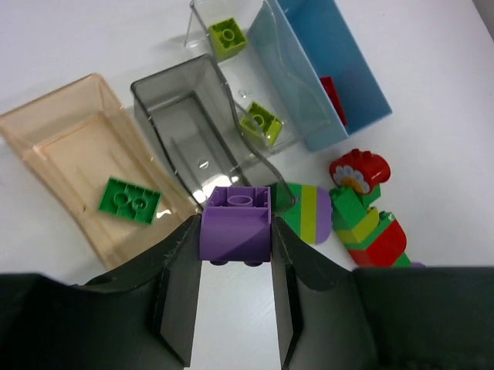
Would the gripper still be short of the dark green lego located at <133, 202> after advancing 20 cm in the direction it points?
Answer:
no
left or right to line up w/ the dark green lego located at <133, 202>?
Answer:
Left, that's it.
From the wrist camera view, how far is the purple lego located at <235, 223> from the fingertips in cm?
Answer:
1.4 cm away.
